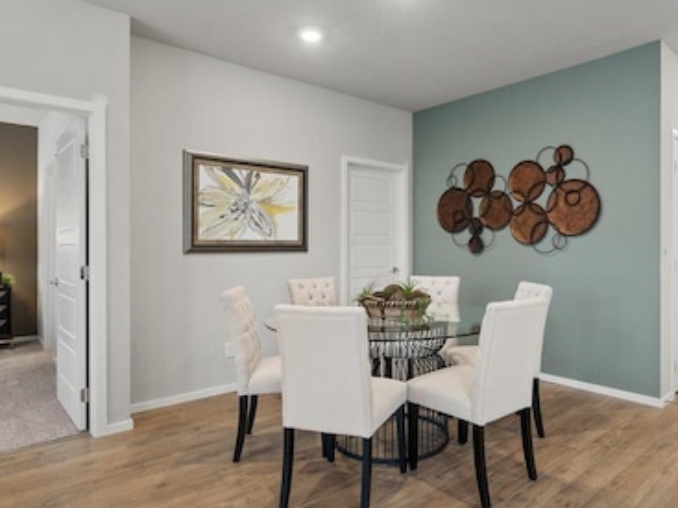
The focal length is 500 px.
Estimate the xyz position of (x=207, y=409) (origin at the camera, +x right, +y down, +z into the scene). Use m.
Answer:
(-0.90, 1.09, 3.73)

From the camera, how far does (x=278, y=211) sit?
4414mm

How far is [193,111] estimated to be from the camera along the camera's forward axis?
13.0ft

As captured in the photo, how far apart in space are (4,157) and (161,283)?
4166mm

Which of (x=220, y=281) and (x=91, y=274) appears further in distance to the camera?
(x=220, y=281)

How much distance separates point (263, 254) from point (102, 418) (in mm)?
1667

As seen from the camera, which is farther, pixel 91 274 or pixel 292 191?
pixel 292 191

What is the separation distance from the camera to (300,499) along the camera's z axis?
7.75 feet

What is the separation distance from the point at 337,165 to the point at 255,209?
964mm

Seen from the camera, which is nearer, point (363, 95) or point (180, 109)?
point (180, 109)

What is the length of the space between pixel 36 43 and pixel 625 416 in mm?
4283

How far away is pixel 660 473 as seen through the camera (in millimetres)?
2370

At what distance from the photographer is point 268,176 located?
14.3 feet

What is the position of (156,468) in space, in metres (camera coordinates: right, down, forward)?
(-0.93, 1.11, 2.79)

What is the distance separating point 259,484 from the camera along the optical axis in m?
2.53

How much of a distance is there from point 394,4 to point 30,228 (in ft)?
18.7

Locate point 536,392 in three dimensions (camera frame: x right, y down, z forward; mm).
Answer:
(1207, 837, 2915)

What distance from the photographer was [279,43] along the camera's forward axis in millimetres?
3677

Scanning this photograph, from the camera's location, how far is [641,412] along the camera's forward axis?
322cm

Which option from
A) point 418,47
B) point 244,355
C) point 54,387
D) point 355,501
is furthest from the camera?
point 54,387

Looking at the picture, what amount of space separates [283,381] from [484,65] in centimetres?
304

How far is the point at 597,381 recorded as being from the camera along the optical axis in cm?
370

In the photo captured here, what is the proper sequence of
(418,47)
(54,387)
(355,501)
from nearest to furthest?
(355,501)
(418,47)
(54,387)
